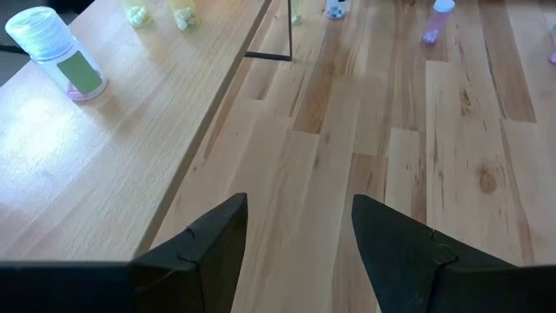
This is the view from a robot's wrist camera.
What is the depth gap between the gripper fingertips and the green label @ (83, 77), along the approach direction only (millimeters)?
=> It's 124 millimeters.
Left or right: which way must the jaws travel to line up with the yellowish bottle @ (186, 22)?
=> Left, no doubt.
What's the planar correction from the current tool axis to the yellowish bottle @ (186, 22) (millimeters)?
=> You'd move 100 millimeters to the left and 87 millimeters up.
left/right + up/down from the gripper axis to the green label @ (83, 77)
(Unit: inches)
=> To center the green label @ (83, 77) on the tool axis, the gripper moves 6.3 inches to the left and 1.6 inches up.
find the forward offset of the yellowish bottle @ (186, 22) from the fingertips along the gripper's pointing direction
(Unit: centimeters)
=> The yellowish bottle @ (186, 22): 19.9 centimeters.
